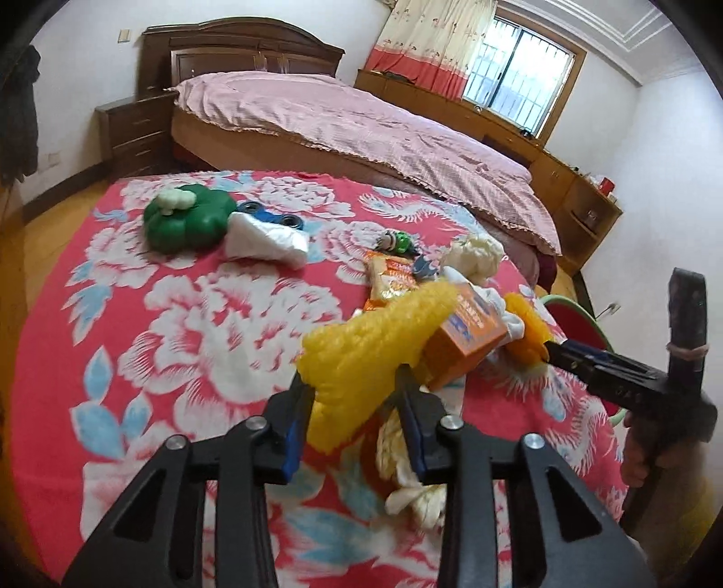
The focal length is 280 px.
Input: How far would I have to move to get from pixel (493, 116) to pixel (164, 120) in a straight line?
(a) 4.850 m
(b) 7.377 m
(c) 3.189 m
(d) 11.221 m
Output: c
Input: Looking at this photo, what's the depth of pixel (164, 120)?
(a) 1.018 m
(b) 2.032 m
(c) 0.510 m
Output: a
Input: Which lies at the greater depth: pixel (269, 286) or pixel (397, 439)?
(a) pixel (269, 286)
(b) pixel (397, 439)
Output: a
Input: What's the camera's distance to pixel (367, 372)?
(a) 0.115 m
(b) 0.237 m
Output: a
Input: Need the closer of pixel (493, 116) and pixel (157, 405) to the camera.
(a) pixel (157, 405)
(b) pixel (493, 116)
Output: a
Input: how far away is pixel (412, 69) from the camera in this shot
(a) 0.517 m
(b) 2.378 m
(c) 1.109 m
(d) 5.097 m
Output: b
